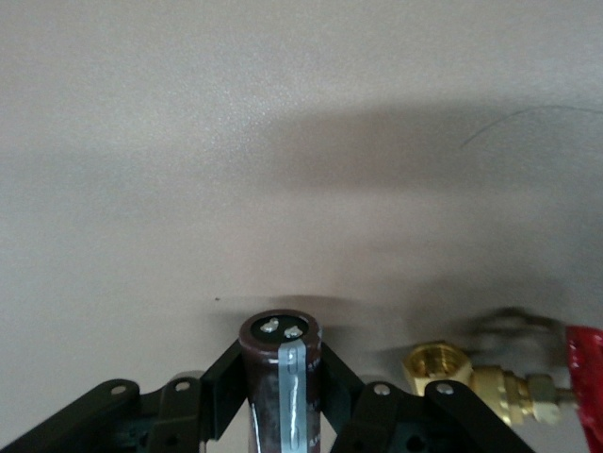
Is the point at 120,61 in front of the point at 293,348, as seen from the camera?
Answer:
No
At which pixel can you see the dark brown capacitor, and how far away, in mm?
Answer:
281,396, 128 mm
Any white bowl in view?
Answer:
No
